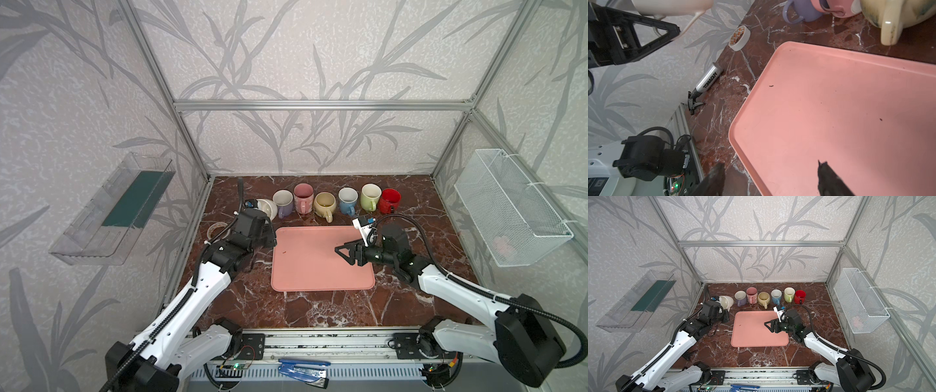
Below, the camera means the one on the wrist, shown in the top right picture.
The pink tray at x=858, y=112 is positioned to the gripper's right.
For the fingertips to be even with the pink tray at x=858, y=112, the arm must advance 11.0 cm.
